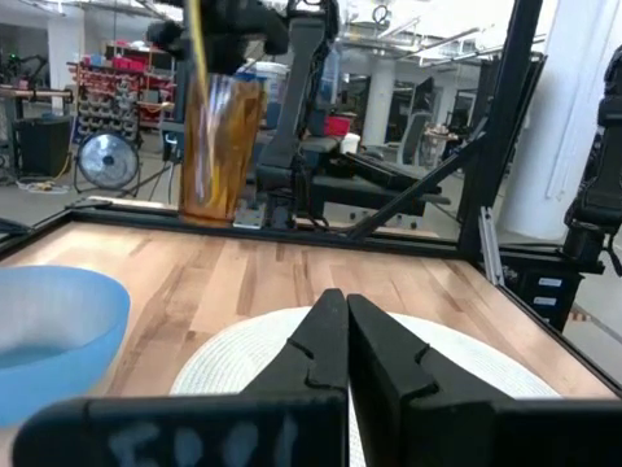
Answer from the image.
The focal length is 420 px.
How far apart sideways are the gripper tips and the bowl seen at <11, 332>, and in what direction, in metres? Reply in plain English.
I need to move sideways to line up with the bowl seen at <11, 332>, and the move is 0.246 metres to the left.
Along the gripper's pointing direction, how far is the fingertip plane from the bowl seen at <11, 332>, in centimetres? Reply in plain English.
Looking down the gripper's axis, the fingertips are behind the bowl seen at <11, 332> by 18.4 centimetres.
